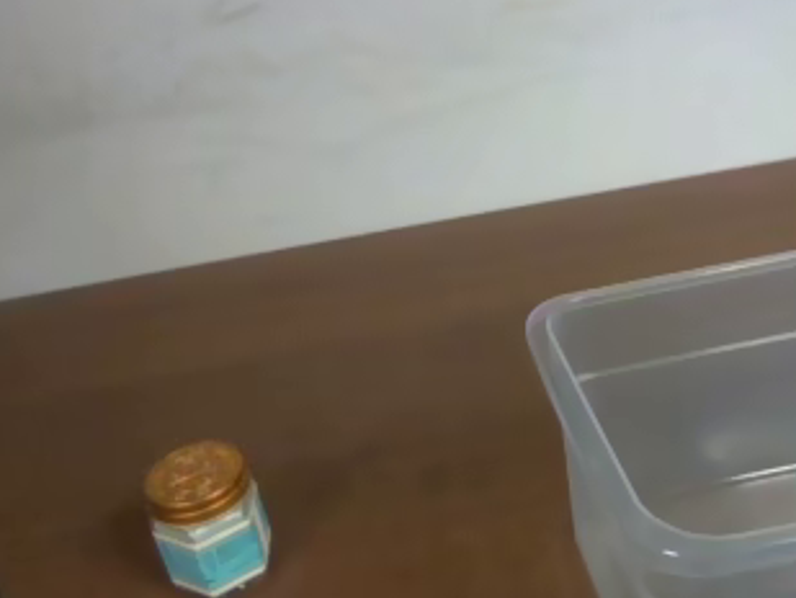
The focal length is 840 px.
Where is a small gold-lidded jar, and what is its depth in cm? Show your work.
Pixel: (209, 521)
Opposite edges: (186, 444), (228, 591)
Size in pixels = sqrt((228 - 186)^2 + (591 - 444)^2) = 153 px
True size: about 6.0 cm
Distance = focal length * true size / size in pixels = 840 * 6.0 / 153 = 32.9 cm
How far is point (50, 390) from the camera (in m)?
0.49
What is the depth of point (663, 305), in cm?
30.5
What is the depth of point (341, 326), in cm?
51.0
